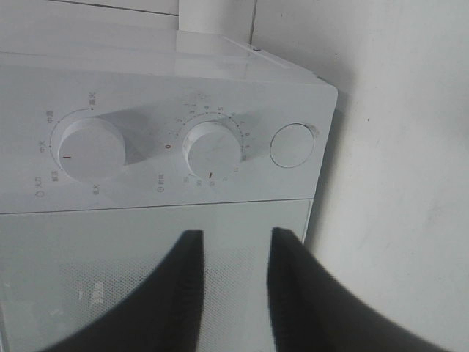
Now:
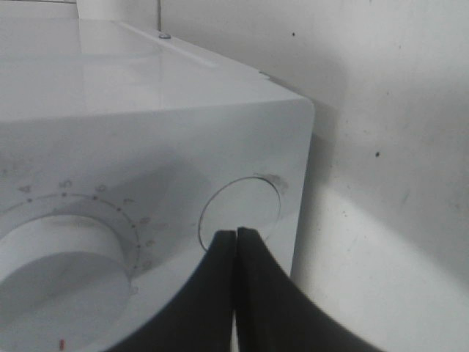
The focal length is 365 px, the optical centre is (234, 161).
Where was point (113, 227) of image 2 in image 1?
[234, 133]
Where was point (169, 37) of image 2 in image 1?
[260, 49]
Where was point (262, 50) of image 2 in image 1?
[317, 62]
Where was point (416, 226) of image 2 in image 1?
[380, 154]
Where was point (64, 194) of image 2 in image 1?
[219, 113]
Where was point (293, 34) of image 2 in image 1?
[336, 53]
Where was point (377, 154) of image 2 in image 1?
[368, 119]
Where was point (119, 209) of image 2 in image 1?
[238, 125]
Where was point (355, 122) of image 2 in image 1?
[360, 103]
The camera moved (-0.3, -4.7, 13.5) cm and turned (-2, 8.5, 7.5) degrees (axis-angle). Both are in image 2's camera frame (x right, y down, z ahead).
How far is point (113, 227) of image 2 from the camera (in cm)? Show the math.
Same point in image 1: (234, 133)
Lens distortion: small
With the camera's turn undone = (234, 133) rotated by (2, -8.5, -7.5) degrees = (175, 124)
Disparity in y = 124 - 227 = -103 px
Pixels from centre = 124 - 161 = -37 px
Depth = (focal length * move down - pixels from centre * move ahead) / disparity = (365 * (-4.7) - (-37) * 13.5) / (-103) = (-1715.5 - (-499.5)) / (-103) = -1216 / (-103) = 11.8 cm
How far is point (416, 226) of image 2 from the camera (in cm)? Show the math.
Same point in image 1: (380, 154)
Lens distortion: small
With the camera's turn undone = (380, 154) rotated by (2, -8.5, -7.5) degrees = (318, 127)
Disparity in y = 127 - 226 = -99 px
Pixels from centre = 127 - 161 = -34 px
Depth = (focal length * move down - pixels from centre * move ahead) / disparity = (365 * (-4.7) - (-34) * 13.5) / (-99) = (-1715.5 - (-459)) / (-99) = -1256.5 / (-99) = 12.7 cm
